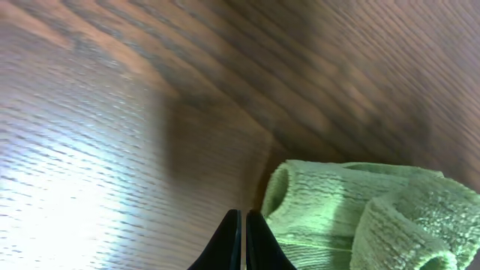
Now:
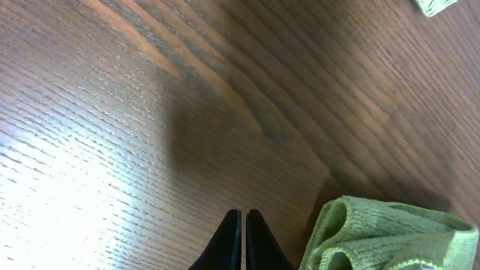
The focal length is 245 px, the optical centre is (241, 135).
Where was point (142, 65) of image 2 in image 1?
[17, 36]
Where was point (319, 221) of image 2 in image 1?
[268, 192]
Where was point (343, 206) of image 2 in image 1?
[286, 172]
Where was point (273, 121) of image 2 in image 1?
[194, 86]
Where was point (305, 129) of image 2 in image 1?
[235, 91]
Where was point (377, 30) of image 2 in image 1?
out of view
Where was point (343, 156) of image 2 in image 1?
[286, 117]
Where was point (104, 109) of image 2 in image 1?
out of view
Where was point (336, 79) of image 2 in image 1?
[265, 31]
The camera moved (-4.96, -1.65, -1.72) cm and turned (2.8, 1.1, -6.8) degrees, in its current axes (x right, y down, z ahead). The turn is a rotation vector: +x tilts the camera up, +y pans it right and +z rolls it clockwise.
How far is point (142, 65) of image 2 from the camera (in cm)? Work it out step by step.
In image 1: (17, 36)
Lens distortion: small
Without the rotation = (17, 36) rotated by (-2.8, -1.1, 6.8) degrees = (26, 22)
Disparity in x = 26 - 142 = -116 px
Pixels from centre = 26 - 241 = -215 px
Depth = (focal length * move right - pixels from centre * move ahead) / disparity = (245 * (-4.96) - (-215) * (-1.72)) / (-116) = (-1215.2 - 369.8) / (-116) = -1585 / (-116) = 13.7 cm
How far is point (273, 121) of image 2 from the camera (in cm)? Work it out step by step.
In image 1: (194, 86)
Lens distortion: small
Without the rotation = (194, 86) rotated by (-2.8, -1.1, 6.8) degrees = (195, 93)
Disparity in x = 195 - 273 = -78 px
Pixels from centre = 195 - 241 = -46 px
Depth = (focal length * move right - pixels from centre * move ahead) / disparity = (245 * (-4.96) - (-46) * (-1.72)) / (-78) = (-1215.2 - 79.12) / (-78) = -1294.32 / (-78) = 16.6 cm
